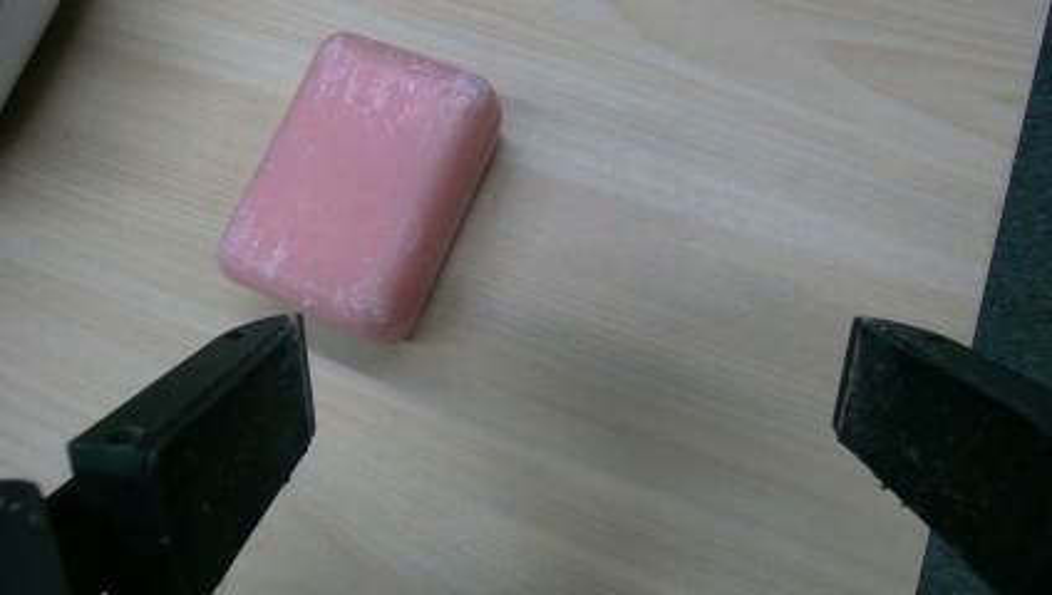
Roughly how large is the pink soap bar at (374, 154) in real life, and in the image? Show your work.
Physical size ≈ 7.3 cm
Edges: (307, 307), (418, 56)
Size in pixels = √((418 − 307)² + (307 − 56)²) = 274 px
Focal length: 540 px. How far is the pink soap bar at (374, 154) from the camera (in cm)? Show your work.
Distance = focal length × physical size / size in pixels = 540 × 7.3 / 274 = 14.4 cm
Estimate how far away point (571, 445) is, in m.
0.150
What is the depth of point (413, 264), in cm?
13.7
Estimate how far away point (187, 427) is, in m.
0.060
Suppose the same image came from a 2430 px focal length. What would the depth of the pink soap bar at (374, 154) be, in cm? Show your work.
Distance = focal length × physical size / size in pixels = 2430 × 7.3 / 274 = 64.7 cm
